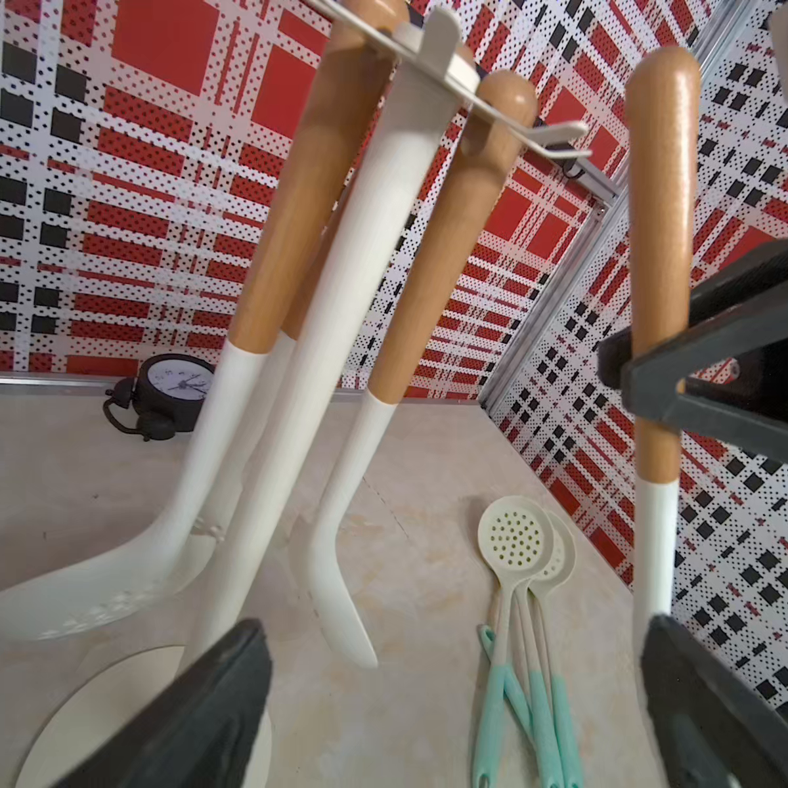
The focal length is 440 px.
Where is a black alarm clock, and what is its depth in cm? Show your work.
Location: (168, 387)
Opposite edges: (140, 434), (171, 353)
Apparent span = √((171 - 140)² + (434 - 353)²) = 87 px
Real span ≈ 9.8 cm
Depth = focal length · real span / apparent span = 440 · 9.8 / 87 = 49.6 cm
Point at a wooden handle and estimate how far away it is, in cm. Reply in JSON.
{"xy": [488, 152], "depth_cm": 15.2}
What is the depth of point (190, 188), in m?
0.465
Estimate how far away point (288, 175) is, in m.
0.154
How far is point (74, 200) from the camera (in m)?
0.420
